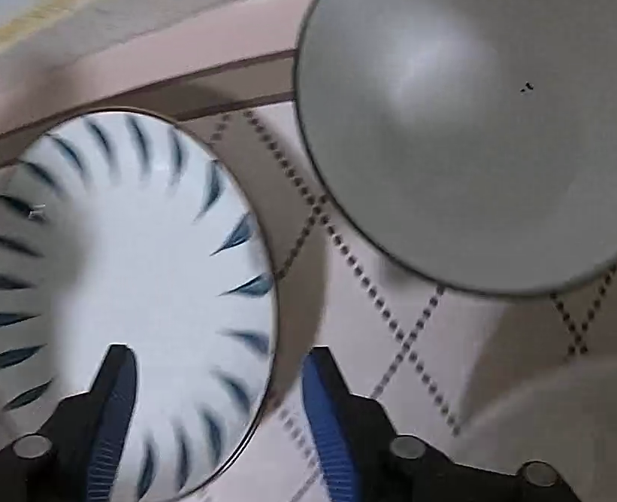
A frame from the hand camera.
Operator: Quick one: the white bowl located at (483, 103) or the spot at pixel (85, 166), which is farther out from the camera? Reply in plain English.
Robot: In this photo, of the spot at pixel (85, 166) and the white bowl located at (483, 103), the more distant one is the spot at pixel (85, 166).
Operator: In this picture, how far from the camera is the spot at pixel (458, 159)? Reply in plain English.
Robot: The spot at pixel (458, 159) sits 6.6 inches from the camera.
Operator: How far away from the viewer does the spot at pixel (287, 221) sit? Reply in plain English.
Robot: The spot at pixel (287, 221) is at a depth of 7.4 inches.
